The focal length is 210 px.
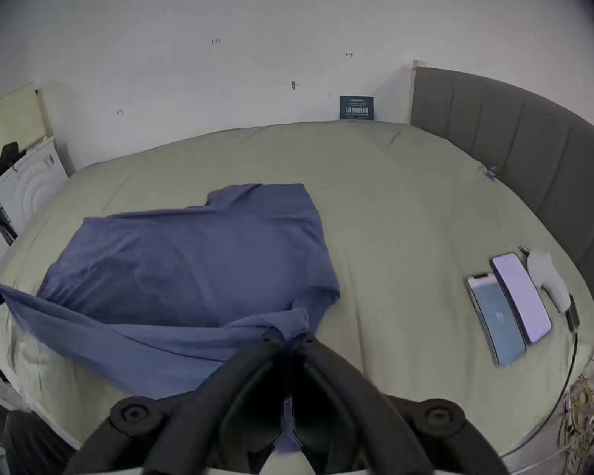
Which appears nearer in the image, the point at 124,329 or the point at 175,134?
the point at 124,329

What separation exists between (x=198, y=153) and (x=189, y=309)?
0.644 meters

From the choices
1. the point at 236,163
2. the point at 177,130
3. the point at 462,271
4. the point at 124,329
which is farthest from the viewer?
the point at 177,130

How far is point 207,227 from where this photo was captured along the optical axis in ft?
1.044

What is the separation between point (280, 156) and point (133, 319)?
0.526m

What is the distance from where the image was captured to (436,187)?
40.9 centimetres

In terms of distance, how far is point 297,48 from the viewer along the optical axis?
28.08 inches

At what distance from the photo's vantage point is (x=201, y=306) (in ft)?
0.707

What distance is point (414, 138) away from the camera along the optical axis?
0.645m

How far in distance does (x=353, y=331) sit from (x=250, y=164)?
19.07 inches

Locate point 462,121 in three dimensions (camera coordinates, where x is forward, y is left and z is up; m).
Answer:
(0.505, -0.554, 0.381)

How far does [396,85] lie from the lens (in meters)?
0.819

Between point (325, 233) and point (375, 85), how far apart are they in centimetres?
93.8

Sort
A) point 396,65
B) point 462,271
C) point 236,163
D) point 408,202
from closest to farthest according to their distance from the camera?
1. point 462,271
2. point 408,202
3. point 236,163
4. point 396,65

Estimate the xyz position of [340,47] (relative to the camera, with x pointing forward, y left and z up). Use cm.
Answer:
(70.9, -20.1, 85.7)

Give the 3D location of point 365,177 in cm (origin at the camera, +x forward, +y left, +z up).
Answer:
(45.9, -15.6, 13.5)

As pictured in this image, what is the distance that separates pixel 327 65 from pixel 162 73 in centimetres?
79.3

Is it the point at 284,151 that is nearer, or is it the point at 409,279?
the point at 409,279

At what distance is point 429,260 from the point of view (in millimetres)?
284

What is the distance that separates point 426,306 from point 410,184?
0.290m

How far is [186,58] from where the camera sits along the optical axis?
26.71 inches

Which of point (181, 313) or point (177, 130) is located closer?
point (181, 313)

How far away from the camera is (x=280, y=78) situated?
806mm
